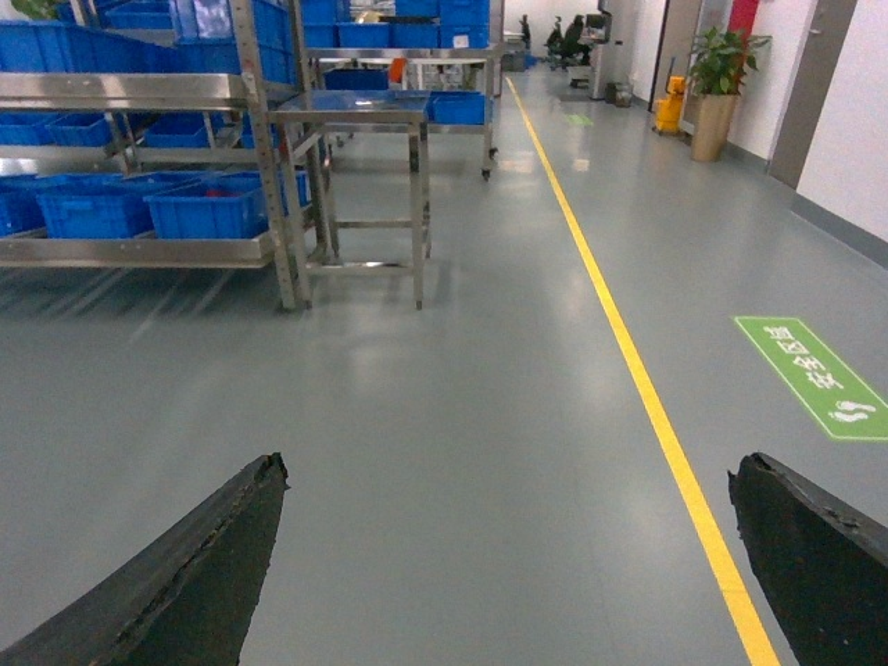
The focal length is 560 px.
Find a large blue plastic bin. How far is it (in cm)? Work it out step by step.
Position in the image: (224, 207)
Edge pixels: (152, 221), (264, 202)
Size in the image = sqrt((264 - 152)^2 + (221 - 202)^2) = 114 px
Physical size ≈ 39.6 cm
Distance from the camera = focal length * physical size / size in the image = 560 * 39.6 / 114 = 194.5 cm
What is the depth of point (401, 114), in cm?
191.0
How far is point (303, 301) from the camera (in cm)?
234.1
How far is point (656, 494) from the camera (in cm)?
143.0
